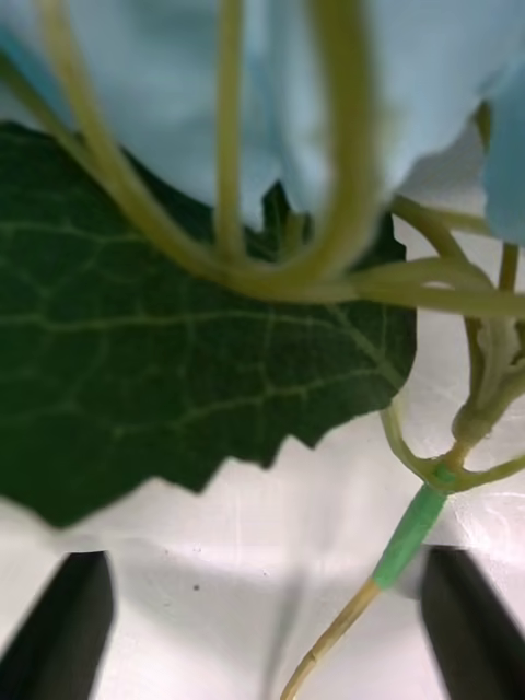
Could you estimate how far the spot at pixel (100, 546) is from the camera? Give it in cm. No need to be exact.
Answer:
11cm.
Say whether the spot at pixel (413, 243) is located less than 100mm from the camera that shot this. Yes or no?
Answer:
Yes.
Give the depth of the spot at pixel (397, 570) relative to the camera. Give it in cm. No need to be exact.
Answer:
10cm.
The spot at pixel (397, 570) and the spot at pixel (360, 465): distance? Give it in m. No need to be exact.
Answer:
0.03m.
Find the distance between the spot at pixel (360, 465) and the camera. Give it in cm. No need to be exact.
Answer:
9cm.
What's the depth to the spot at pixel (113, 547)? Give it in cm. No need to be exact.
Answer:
11cm.
